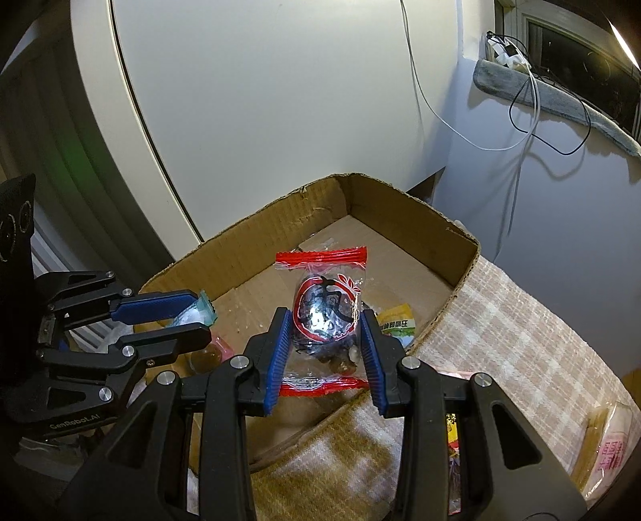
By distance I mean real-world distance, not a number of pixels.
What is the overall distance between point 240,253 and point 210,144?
120 millimetres

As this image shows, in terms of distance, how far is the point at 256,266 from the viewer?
24.6 cm

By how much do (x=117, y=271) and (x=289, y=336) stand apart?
40.7cm

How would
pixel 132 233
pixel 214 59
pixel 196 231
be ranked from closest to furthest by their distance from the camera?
pixel 214 59
pixel 196 231
pixel 132 233

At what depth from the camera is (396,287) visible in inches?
8.76

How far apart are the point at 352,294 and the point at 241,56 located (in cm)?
24.6

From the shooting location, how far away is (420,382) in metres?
0.07

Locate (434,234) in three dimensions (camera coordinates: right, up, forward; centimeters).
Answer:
(10.2, 1.8, 20.8)

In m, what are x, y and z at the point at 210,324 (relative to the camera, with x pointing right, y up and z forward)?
(-0.063, -0.040, 0.127)

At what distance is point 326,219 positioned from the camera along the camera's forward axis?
27.9 centimetres

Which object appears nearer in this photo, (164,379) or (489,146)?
(164,379)

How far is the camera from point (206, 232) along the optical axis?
0.911ft

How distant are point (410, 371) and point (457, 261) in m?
0.16

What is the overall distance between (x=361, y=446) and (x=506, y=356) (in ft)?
0.48

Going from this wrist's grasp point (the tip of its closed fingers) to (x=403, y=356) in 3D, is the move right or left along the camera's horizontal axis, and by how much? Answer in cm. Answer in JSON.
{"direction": "right", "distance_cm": 2.9}

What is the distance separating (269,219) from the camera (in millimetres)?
236

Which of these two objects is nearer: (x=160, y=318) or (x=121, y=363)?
(x=121, y=363)

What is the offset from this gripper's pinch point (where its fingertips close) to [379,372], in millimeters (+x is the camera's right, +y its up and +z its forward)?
(19, -4, -53)

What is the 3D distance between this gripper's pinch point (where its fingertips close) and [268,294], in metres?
0.12

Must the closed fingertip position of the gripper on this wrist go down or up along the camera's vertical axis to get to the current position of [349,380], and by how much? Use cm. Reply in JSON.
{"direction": "down", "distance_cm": 2.2}

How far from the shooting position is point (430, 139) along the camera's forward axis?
1.575 feet

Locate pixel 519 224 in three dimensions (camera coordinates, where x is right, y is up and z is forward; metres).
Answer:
(0.509, 0.076, 0.486)

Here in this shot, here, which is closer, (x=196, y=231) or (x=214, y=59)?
(x=214, y=59)

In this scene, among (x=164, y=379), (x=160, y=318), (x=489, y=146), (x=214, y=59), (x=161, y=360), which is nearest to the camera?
(x=164, y=379)

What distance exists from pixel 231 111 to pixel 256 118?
0.03 meters

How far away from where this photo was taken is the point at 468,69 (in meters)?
0.37

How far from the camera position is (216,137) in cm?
22.1
